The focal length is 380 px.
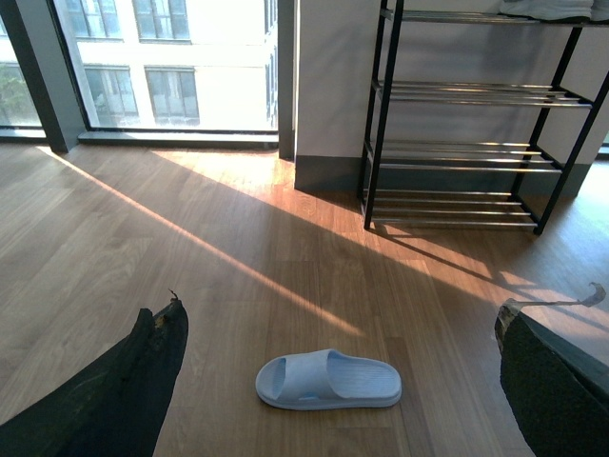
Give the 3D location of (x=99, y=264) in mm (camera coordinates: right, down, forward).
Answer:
(-490, 73, 904)

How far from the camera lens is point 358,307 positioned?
0.792m

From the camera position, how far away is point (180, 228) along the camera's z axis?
1.037 m

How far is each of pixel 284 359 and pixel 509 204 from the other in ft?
2.918

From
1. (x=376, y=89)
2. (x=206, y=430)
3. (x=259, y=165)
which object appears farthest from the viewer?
(x=259, y=165)

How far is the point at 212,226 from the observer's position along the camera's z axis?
3.453 feet

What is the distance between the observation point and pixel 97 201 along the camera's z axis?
1169mm

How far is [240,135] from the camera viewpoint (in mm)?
1630

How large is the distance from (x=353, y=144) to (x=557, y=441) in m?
1.150

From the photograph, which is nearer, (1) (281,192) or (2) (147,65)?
(1) (281,192)

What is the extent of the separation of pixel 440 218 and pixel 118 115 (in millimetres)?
1452

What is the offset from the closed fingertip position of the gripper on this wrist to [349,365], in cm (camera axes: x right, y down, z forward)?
(6.9, 20.4, 54.8)

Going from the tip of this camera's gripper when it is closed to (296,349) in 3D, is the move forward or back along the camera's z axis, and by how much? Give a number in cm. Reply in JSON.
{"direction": "forward", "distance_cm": 60.1}

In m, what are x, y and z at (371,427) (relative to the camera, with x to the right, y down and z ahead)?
(0.105, 0.301, 0.589)

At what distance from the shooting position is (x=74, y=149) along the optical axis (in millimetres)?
1546

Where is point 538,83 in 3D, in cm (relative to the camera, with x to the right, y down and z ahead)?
(65.3, -42.0, 104.9)

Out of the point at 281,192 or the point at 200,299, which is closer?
the point at 200,299

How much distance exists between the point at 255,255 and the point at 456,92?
695 mm

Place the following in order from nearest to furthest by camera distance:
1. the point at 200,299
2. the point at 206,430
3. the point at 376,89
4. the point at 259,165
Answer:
the point at 206,430
the point at 200,299
the point at 376,89
the point at 259,165

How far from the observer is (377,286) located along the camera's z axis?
33.29 inches

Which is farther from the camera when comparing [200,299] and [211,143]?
[211,143]

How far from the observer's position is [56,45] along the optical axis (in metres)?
1.440

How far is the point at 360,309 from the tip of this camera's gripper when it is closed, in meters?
0.704

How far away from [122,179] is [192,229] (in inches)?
18.14

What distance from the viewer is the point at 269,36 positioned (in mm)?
1507

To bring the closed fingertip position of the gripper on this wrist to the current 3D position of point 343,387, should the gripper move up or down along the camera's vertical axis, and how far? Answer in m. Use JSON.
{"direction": "down", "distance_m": 0.230}

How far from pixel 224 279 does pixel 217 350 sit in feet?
0.642
